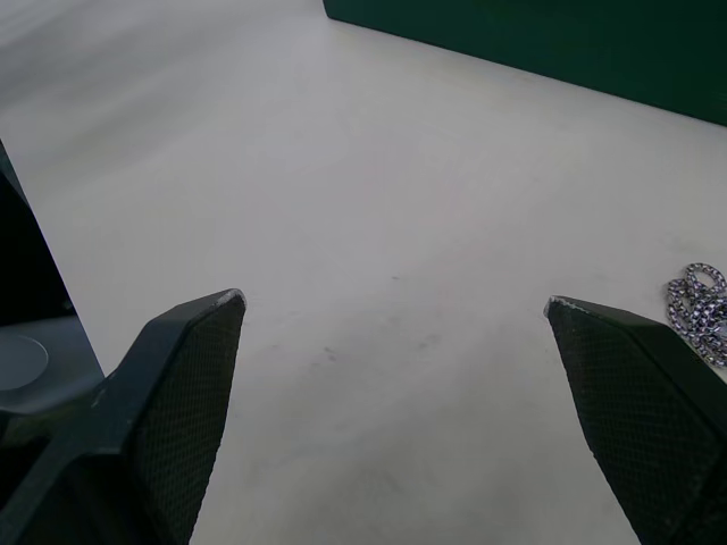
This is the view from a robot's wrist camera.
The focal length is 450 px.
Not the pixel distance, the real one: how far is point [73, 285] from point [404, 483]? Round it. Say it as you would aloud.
six inches

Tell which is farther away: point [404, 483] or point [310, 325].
point [310, 325]

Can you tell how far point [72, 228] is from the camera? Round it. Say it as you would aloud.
eight inches

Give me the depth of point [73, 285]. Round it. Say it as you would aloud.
seven inches

